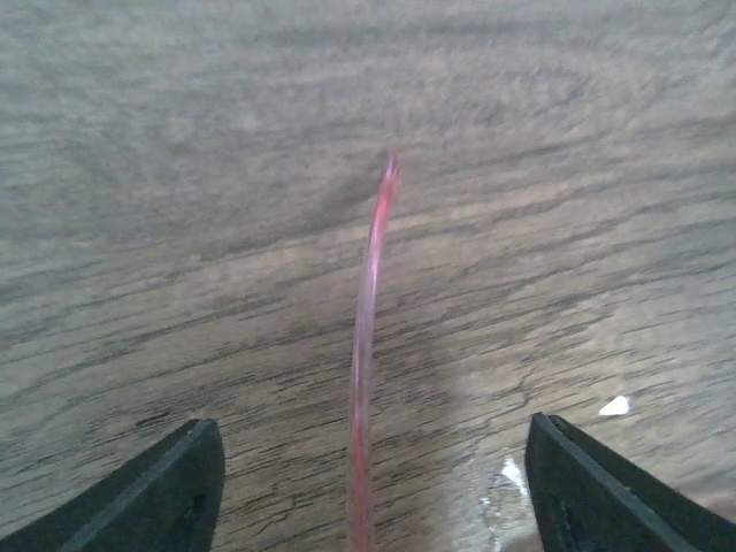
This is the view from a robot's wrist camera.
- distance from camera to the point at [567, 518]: 3.1 in
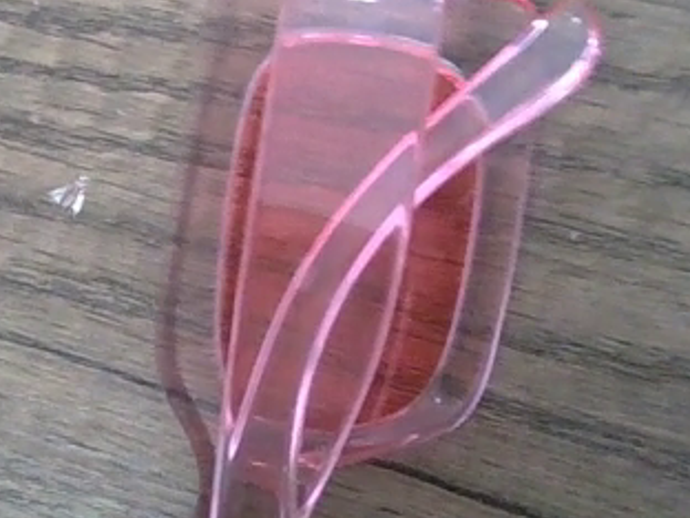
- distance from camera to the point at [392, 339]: 4.5 in
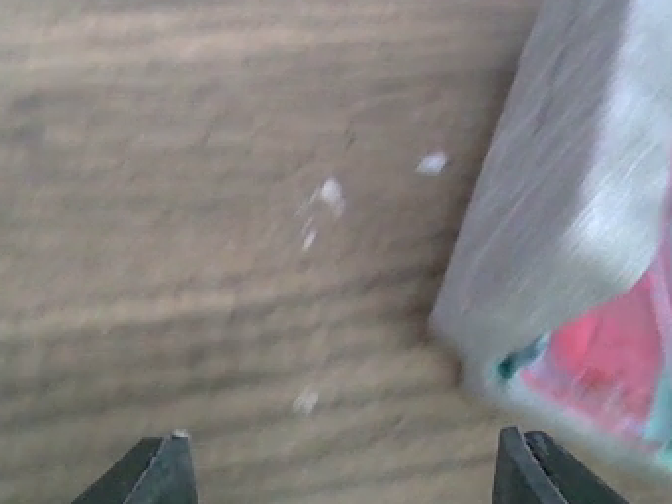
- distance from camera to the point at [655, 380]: 7.9 in
